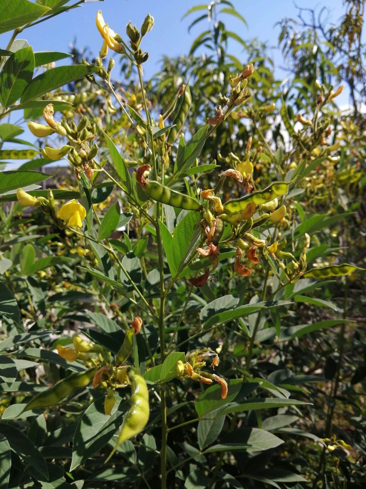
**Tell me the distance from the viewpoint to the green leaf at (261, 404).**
Roughly 36.2 centimetres

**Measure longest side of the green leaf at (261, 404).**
Roughly 6.5 centimetres

